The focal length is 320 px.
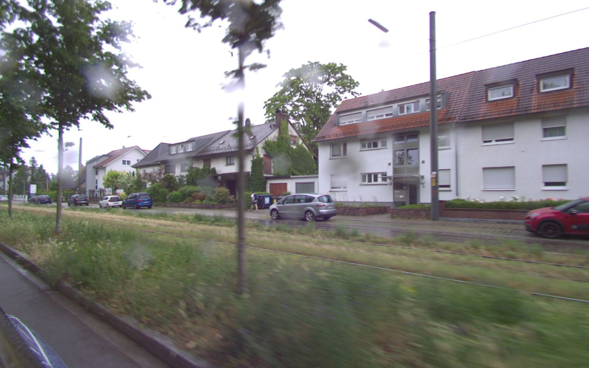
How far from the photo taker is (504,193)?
66.4ft

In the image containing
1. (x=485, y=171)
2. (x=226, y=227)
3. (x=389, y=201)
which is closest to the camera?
(x=226, y=227)

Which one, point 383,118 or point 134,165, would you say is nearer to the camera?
point 383,118

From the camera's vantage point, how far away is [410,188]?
2422 centimetres

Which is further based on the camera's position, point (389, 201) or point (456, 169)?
point (389, 201)

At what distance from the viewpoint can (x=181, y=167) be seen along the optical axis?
1786 inches

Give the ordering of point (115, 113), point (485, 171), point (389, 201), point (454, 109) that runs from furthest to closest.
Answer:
point (389, 201)
point (454, 109)
point (485, 171)
point (115, 113)

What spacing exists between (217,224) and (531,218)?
539 inches

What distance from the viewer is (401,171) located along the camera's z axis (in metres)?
24.6

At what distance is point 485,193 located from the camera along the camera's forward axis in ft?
68.6

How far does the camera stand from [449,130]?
2260cm

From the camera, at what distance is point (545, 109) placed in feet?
61.2

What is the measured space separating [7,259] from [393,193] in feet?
74.7

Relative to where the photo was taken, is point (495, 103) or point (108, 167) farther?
point (108, 167)

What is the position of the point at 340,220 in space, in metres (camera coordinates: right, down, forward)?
(1.69, 1.31, 11.95)

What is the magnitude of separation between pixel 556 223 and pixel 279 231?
10.3 metres

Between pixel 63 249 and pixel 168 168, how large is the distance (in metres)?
42.9

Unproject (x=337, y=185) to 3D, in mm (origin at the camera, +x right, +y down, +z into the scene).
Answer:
(3777, 167, 28630)

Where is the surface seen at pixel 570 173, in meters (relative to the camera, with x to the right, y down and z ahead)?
(15.59, -0.56, 18.34)

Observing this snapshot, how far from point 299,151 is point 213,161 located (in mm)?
10924

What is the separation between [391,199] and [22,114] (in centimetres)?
2253

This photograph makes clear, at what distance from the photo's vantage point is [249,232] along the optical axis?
45.4 feet

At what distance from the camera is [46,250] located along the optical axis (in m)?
6.66
